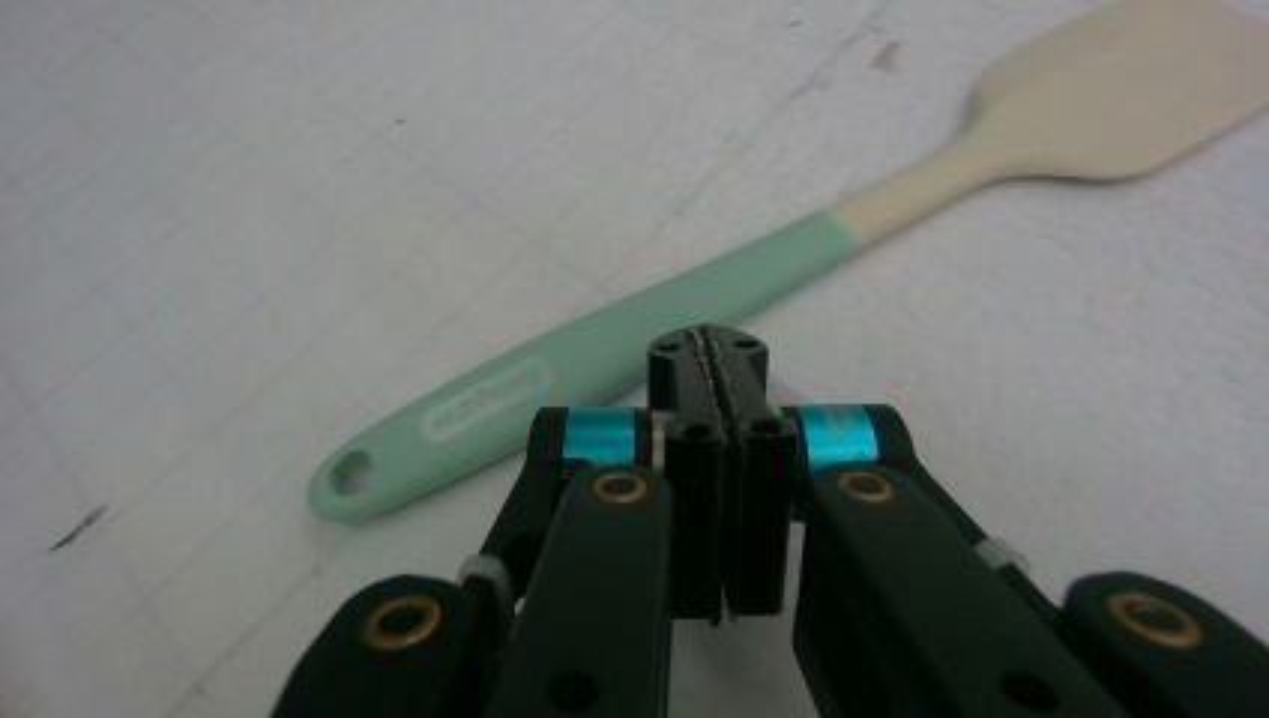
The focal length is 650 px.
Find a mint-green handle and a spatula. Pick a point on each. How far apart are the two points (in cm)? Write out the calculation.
Mint-green handle: pixel (576, 366), depth ≈ 10.3 cm
Spatula: pixel (1144, 79), depth ≈ 13.4 cm
Offset across the image ≈ 12.9 cm
Depth offset = 13.4 - 10.3 = 3.1 cm
Straight-line distance = sqrt(offset across the image^2 + depth offset^2) = sqrt(12.9^2 + 3.1^2) = 13.3 cm
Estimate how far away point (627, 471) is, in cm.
7.2
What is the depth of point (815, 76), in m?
0.149
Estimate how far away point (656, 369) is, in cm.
9.3
